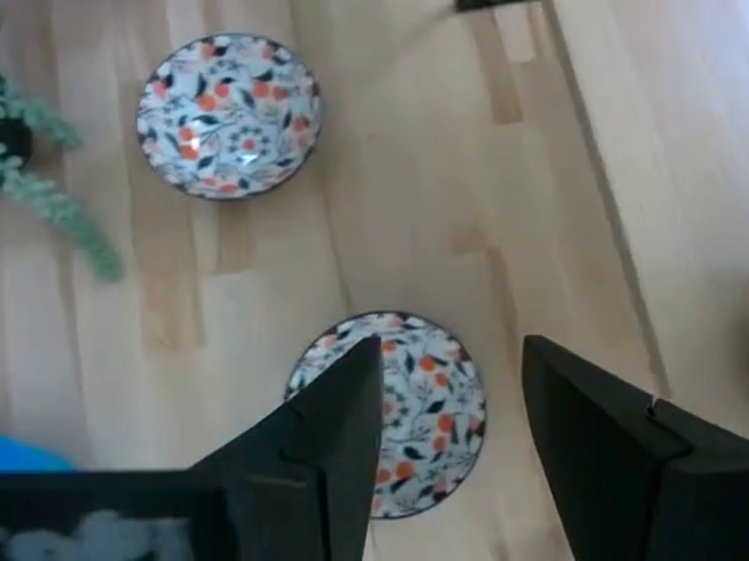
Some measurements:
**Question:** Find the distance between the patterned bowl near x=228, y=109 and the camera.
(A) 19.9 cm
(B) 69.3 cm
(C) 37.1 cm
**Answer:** C

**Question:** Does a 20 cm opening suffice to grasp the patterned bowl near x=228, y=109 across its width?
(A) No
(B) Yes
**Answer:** B

